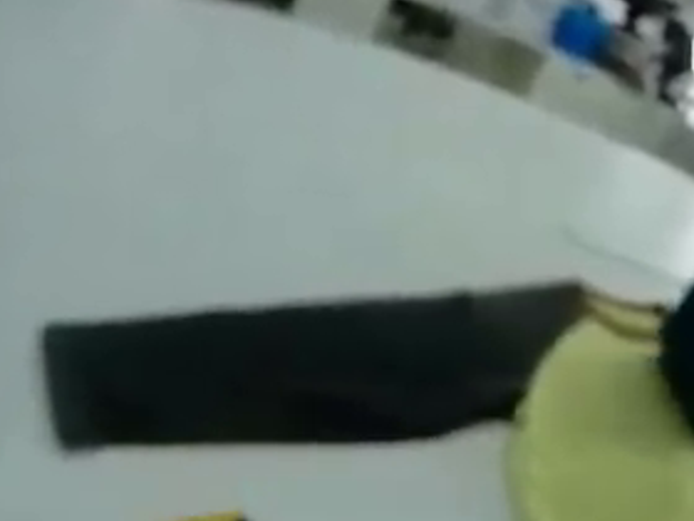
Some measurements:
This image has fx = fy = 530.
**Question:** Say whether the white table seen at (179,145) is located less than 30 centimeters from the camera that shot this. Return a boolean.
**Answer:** false

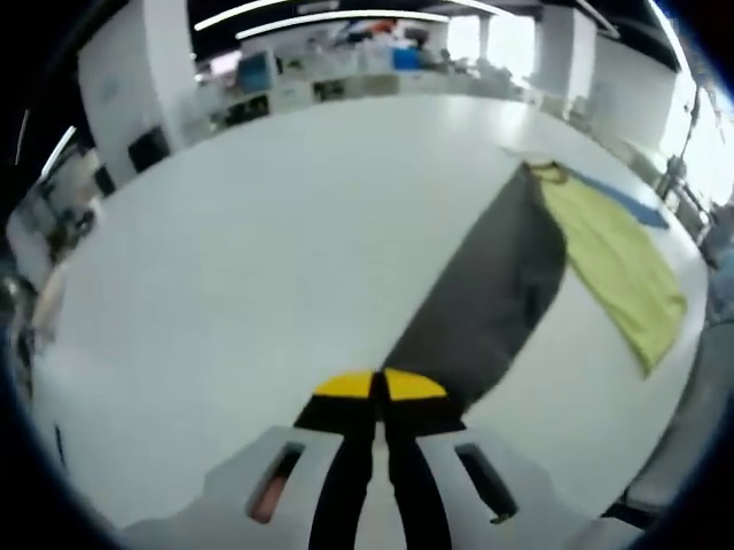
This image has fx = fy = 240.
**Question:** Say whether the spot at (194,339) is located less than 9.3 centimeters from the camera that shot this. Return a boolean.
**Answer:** false

